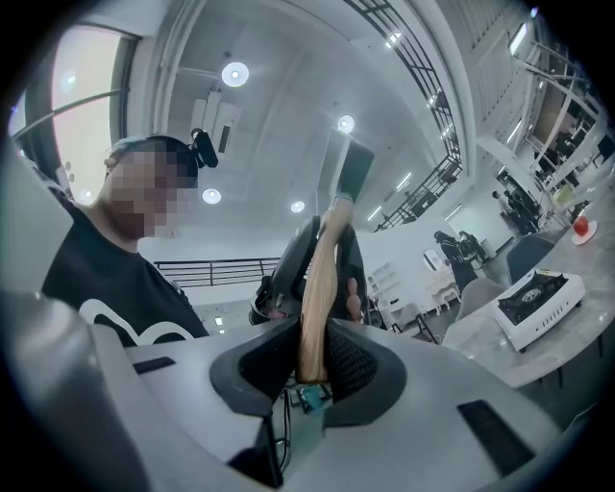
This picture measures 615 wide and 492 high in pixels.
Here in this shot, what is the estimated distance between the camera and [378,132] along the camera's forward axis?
4.163m

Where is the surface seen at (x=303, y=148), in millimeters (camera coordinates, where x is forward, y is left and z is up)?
(4231, 242, 3189)

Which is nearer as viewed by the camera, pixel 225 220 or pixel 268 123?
pixel 268 123

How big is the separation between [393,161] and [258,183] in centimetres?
583.7

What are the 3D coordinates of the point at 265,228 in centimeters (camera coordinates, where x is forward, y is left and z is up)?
(564.0, 179.8, 69.6)

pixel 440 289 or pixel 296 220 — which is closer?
pixel 440 289

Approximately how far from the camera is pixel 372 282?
13.837ft

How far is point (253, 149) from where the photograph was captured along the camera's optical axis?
3691 millimetres

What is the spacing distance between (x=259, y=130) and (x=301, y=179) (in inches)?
86.59

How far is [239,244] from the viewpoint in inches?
173.54

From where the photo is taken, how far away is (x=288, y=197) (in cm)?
537.6

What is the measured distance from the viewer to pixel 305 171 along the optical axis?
16.060ft

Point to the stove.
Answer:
[539, 295]

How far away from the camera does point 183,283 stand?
2847mm

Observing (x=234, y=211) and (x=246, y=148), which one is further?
(x=234, y=211)

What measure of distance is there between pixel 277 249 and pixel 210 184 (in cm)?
309.2

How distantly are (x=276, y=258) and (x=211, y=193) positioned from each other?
2.772 metres

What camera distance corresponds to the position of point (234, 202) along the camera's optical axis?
15.094ft
